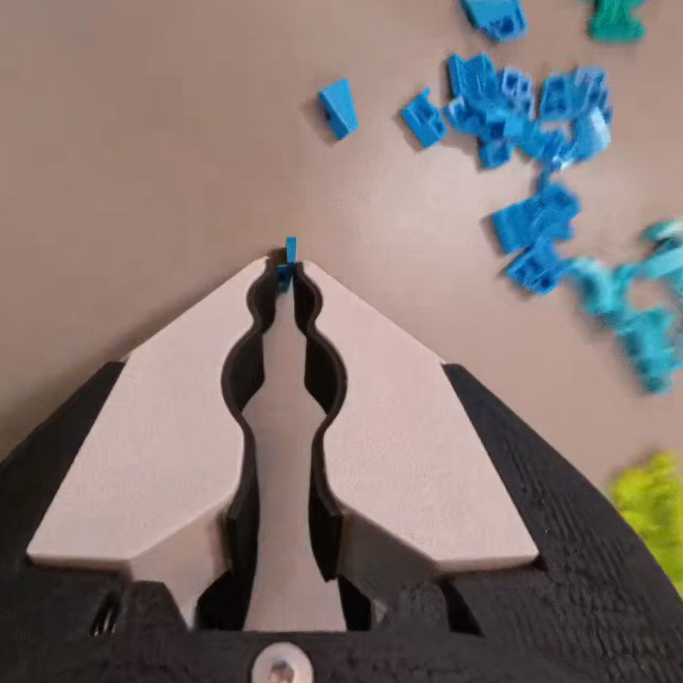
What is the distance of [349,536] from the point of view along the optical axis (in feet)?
0.238

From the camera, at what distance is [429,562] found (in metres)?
0.067

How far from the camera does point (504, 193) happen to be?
203 millimetres

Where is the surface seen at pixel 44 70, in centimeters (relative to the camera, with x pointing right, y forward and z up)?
(-8.0, 12.9, 7.3)

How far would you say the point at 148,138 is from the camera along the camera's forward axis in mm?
141

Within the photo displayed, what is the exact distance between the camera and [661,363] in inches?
8.89

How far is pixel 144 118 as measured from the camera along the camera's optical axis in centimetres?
14.1

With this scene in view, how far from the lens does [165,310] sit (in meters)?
0.140

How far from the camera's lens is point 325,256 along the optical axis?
165 millimetres

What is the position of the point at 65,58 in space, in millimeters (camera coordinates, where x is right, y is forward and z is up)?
(-76, 132, 77)

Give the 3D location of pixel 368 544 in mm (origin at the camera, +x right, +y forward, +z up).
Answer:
(3, 71, -26)

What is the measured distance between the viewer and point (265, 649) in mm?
54
